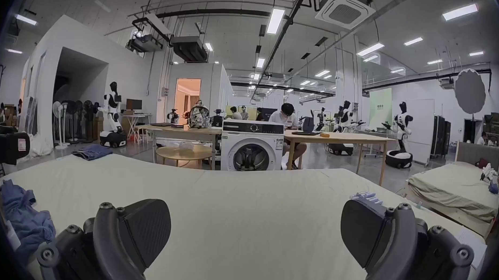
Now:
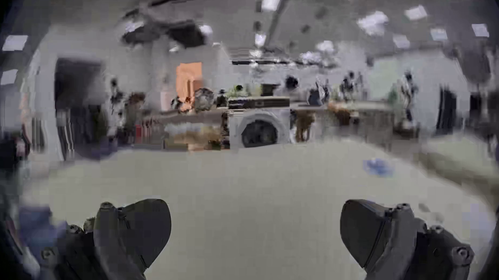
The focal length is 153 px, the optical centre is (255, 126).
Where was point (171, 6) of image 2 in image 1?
[177, 20]
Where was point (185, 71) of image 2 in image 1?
[184, 86]
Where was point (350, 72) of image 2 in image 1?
[346, 102]
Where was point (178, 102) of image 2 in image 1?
[174, 116]
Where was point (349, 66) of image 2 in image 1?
[345, 95]
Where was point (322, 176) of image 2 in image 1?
[311, 204]
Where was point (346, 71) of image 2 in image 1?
[342, 100]
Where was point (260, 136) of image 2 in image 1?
[251, 161]
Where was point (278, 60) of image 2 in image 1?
[275, 85]
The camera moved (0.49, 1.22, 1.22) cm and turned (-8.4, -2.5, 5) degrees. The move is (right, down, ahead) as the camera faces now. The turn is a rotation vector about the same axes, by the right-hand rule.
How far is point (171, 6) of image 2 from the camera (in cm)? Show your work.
In image 1: (177, 20)
Lens distortion: too large to triangulate
Estimated depth ≈ 464.6 cm
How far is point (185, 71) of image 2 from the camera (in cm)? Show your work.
In image 1: (184, 86)
Lens distortion: too large to triangulate
Estimated depth ≈ 604.6 cm
